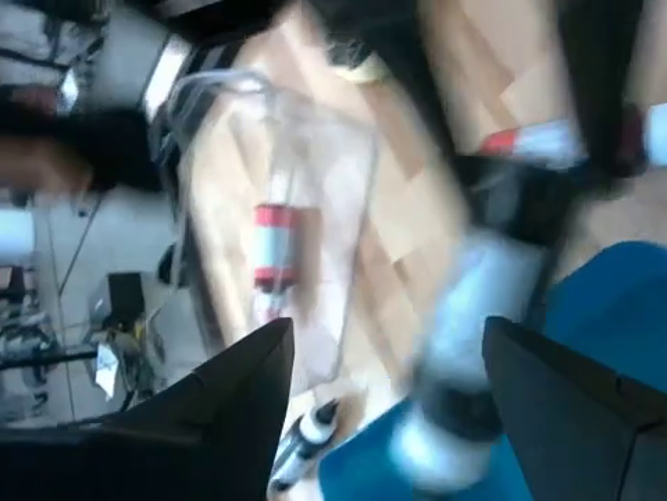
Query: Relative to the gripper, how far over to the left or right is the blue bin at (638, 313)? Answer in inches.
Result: Roughly 5.2 inches right.
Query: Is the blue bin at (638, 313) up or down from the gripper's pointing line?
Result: The gripper should go down.
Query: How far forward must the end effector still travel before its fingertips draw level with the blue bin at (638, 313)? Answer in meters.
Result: Approximately 0.103 meters.
